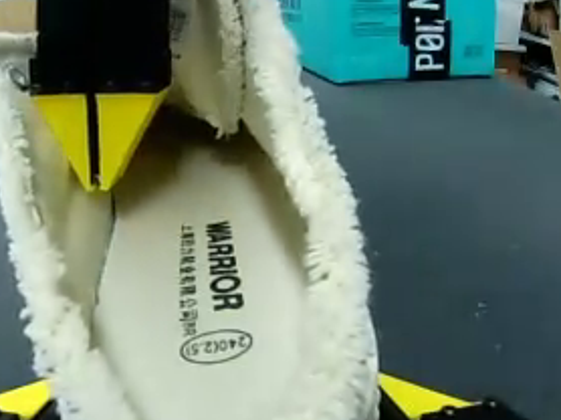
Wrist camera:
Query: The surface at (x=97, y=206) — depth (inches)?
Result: 5.4 in
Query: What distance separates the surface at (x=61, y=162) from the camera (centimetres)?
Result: 13.5 cm
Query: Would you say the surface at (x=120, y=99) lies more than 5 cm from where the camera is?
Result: yes
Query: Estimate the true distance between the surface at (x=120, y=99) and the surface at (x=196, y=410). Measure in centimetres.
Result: 9.9 cm
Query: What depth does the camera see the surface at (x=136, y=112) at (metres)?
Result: 0.131 m
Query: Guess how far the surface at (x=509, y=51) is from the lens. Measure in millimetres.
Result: 1756 mm
